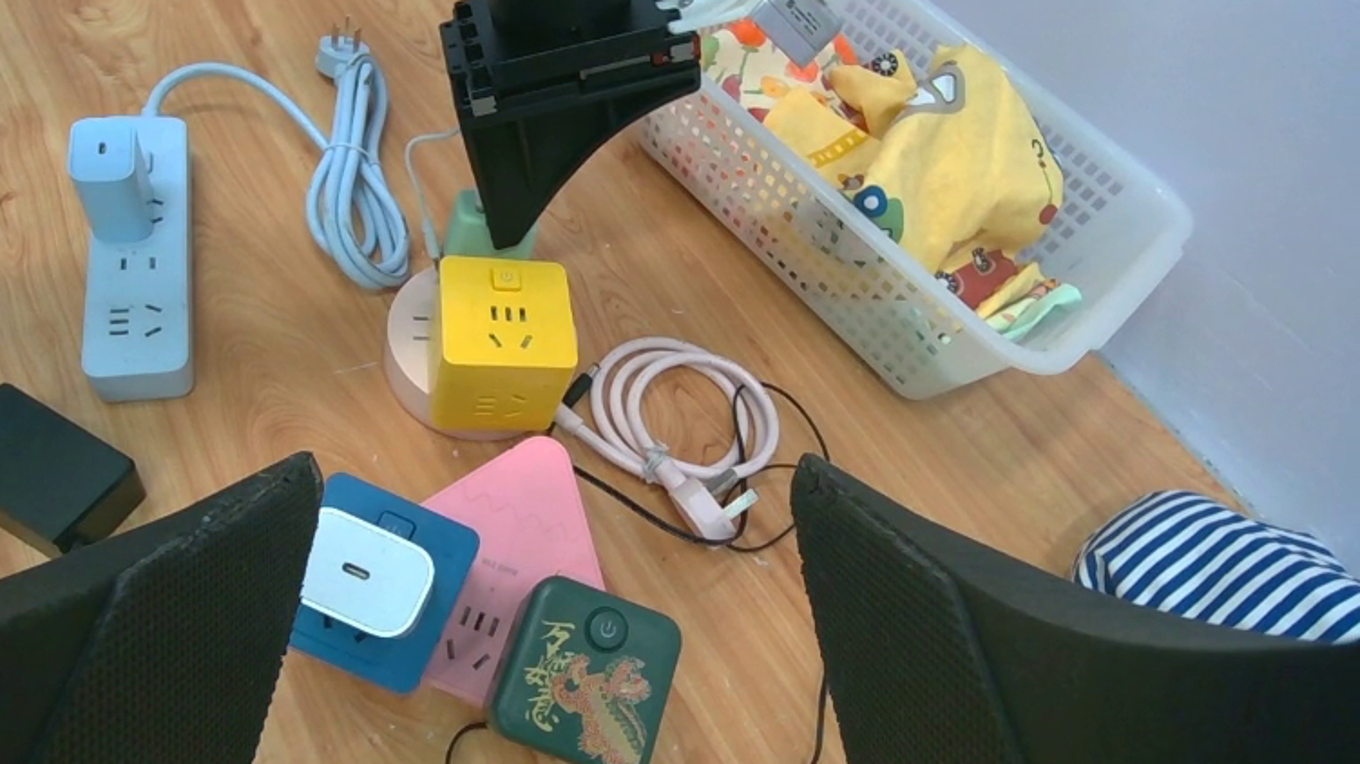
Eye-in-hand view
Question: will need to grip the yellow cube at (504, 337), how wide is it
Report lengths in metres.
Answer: 0.06 metres

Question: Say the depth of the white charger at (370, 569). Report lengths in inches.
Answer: 9 inches

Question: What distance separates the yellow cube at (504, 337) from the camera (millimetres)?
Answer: 338 millimetres

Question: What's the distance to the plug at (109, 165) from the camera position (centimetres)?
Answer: 36 centimetres

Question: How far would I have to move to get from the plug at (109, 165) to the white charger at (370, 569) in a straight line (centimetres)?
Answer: 26 centimetres

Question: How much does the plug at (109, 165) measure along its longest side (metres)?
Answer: 0.06 metres

